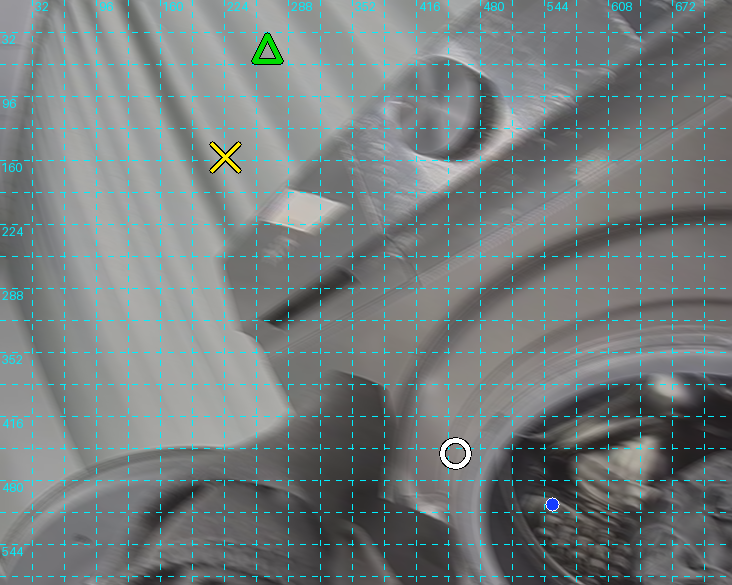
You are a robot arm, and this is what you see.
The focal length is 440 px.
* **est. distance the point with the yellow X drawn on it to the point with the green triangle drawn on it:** 31.7cm
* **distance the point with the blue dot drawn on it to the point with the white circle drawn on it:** 35.4cm
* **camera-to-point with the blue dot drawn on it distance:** 57.7cm
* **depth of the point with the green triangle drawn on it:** 100.4cm
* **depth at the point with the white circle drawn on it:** 34.1cm
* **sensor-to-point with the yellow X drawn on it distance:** 113.7cm
